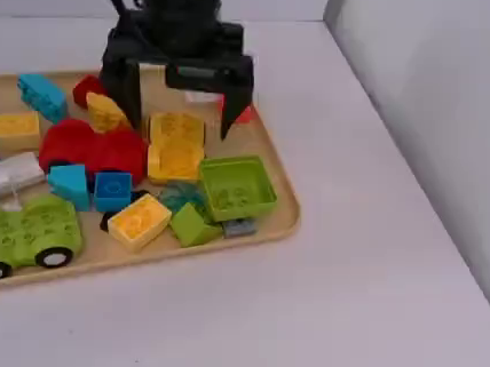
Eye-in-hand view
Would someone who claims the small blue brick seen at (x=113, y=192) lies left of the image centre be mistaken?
no
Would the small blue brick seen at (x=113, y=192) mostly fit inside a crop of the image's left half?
yes
